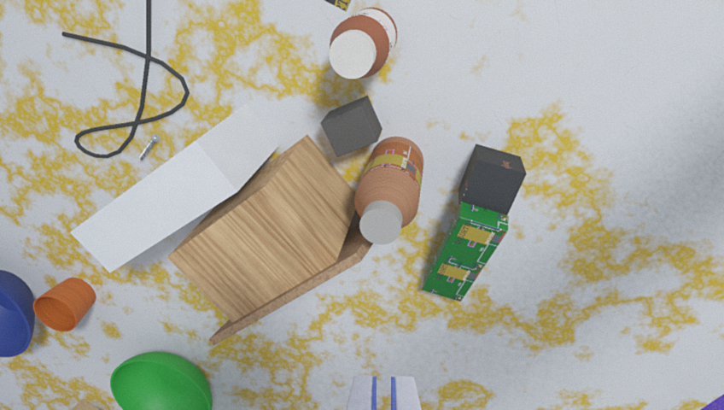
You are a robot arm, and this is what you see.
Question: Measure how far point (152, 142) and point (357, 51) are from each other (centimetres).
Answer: 26.7

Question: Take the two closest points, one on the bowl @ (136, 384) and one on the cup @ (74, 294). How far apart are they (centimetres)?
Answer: 7.0

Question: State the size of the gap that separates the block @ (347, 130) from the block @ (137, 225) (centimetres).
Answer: 6.2

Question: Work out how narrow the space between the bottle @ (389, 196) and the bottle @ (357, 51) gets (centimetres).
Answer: 7.0

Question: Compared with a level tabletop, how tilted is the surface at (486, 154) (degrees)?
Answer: 90

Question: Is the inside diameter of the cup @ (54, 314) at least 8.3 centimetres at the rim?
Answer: no

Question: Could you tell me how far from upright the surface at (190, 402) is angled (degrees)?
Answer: 51

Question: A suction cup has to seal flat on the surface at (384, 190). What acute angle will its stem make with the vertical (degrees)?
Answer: 63

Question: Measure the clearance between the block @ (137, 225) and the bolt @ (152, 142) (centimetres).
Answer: 1.5

